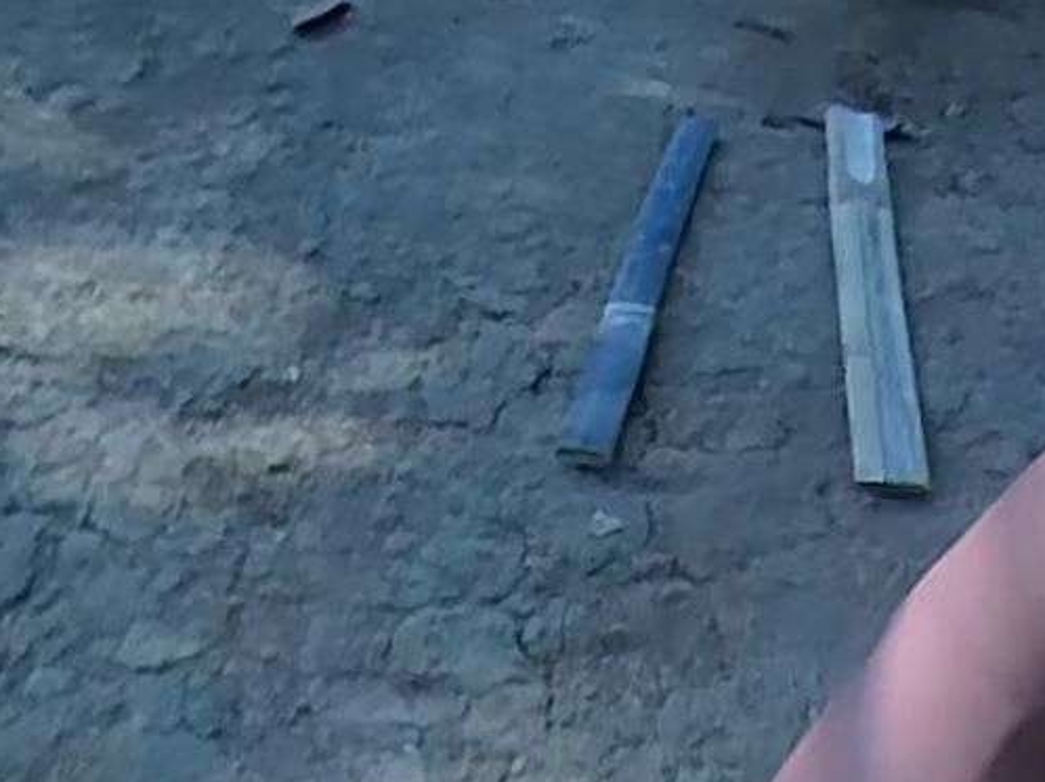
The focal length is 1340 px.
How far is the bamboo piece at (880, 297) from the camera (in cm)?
84.6
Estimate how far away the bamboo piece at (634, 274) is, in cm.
83.3
